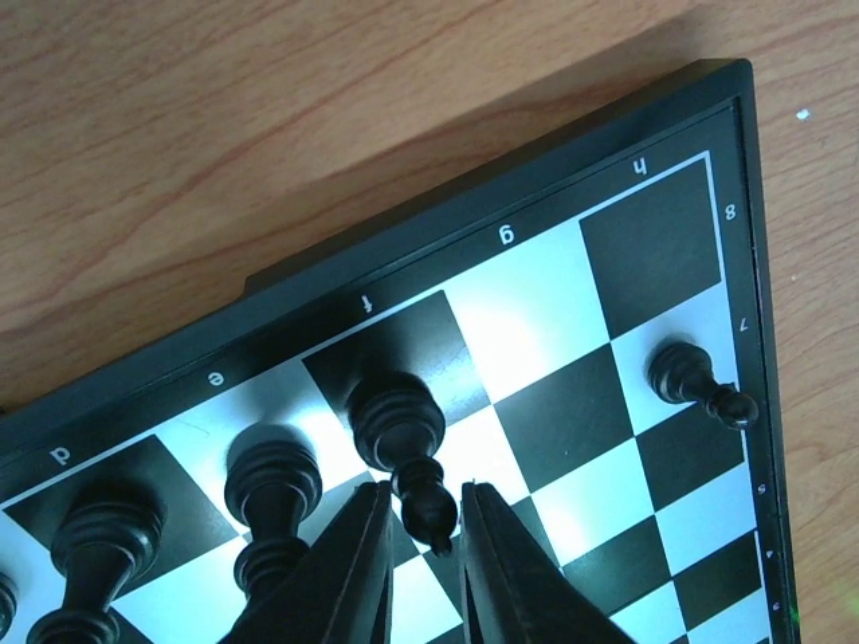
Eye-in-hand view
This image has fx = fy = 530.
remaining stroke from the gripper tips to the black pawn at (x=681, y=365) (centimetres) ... 3.8
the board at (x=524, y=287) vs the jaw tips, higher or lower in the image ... higher
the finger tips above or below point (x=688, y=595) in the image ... above
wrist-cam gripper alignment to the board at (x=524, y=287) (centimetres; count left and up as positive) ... -2.0, 3.2
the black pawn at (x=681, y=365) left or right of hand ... right
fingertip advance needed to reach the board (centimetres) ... 3.2
